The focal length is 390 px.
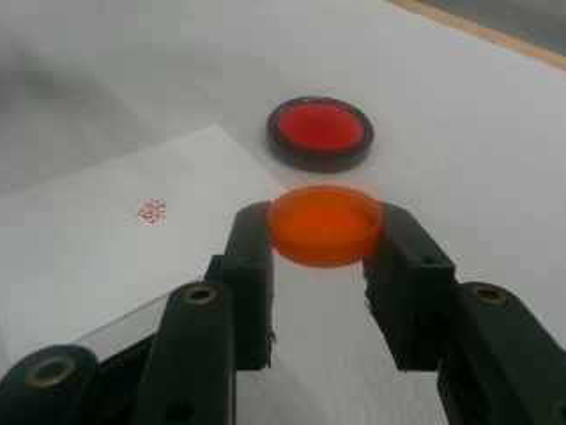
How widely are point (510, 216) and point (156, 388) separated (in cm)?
22.1

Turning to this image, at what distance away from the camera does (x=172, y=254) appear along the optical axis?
0.608 ft

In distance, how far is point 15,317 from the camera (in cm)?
15.9

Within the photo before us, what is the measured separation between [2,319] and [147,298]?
0.06 metres

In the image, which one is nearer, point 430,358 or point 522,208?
point 430,358

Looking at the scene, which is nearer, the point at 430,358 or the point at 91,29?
the point at 430,358

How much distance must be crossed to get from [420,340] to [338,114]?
0.671 feet

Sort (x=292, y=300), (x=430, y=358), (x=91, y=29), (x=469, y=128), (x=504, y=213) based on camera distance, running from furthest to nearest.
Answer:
(x=91, y=29), (x=469, y=128), (x=504, y=213), (x=292, y=300), (x=430, y=358)

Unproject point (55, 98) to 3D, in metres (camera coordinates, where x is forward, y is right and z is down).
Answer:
(0.275, -0.163, -0.082)

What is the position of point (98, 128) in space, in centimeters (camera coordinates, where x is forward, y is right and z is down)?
(25.3, -12.2, -5.5)

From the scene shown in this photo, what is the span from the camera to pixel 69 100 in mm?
274

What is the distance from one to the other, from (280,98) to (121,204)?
0.477 feet

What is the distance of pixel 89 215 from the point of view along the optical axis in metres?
0.20

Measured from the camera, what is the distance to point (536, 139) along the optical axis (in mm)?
270

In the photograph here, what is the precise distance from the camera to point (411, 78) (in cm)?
32.4

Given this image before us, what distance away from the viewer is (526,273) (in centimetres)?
18.7

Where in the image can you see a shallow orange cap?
[322,224]

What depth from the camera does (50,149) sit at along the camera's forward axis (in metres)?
0.24
